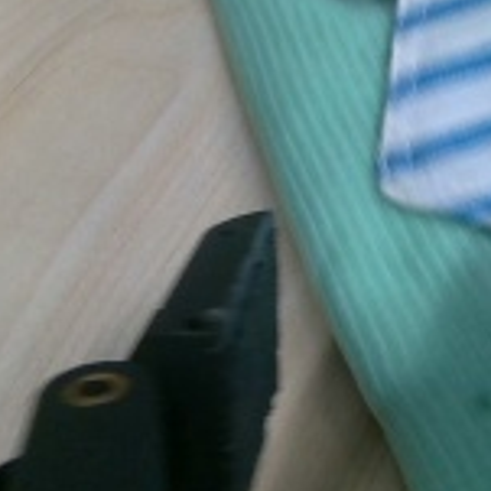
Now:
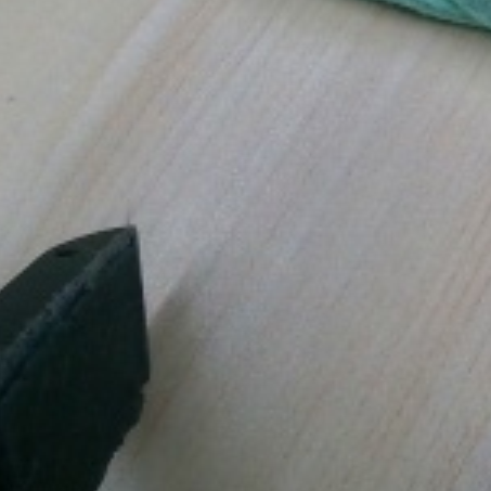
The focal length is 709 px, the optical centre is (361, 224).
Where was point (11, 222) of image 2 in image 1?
out of view
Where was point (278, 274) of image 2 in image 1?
hidden
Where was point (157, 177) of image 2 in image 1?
hidden
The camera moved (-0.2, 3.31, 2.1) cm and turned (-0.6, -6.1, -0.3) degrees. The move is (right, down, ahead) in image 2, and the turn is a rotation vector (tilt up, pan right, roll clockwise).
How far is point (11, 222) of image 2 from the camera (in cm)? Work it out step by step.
In image 1: out of view, so can't triangulate
Depth by eye: about 11.1 cm
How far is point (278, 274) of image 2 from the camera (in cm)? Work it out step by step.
In image 1: hidden, so can't triangulate
Depth by eye: about 10.9 cm
